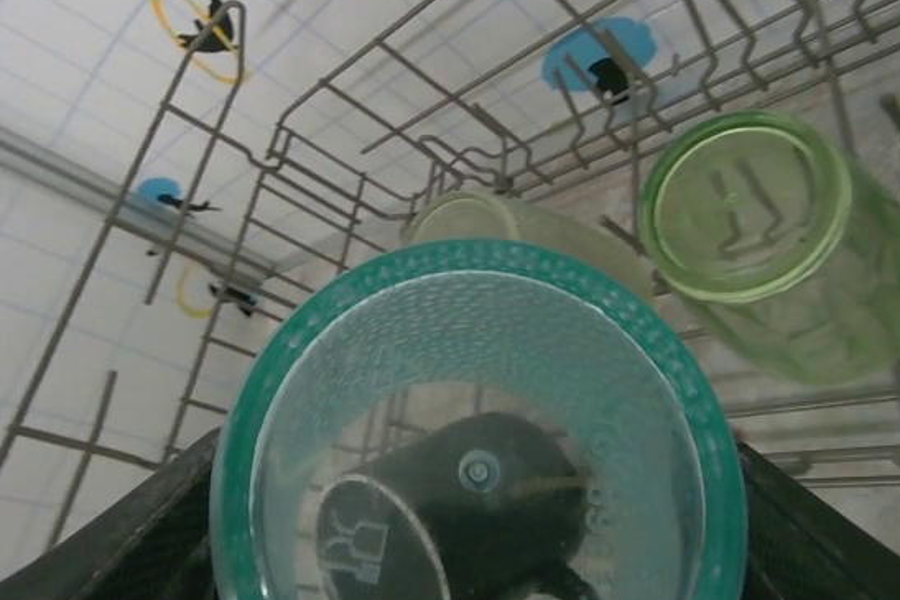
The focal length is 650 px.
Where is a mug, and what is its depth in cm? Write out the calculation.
Position in the image: (464, 507)
Edges: (316, 516), (584, 516)
Apparent size = 584 - 316 = 268 px
True size ≈ 3.7 cm
Distance from the camera = focal length × true size / apparent size = 650 × 3.7 / 268 = 9.0 cm
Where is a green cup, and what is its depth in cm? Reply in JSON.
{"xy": [785, 235], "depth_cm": 18.7}
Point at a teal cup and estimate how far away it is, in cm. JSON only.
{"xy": [473, 327], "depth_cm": 9.2}
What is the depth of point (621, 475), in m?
0.087
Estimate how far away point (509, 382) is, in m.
0.094
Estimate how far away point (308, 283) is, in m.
0.723
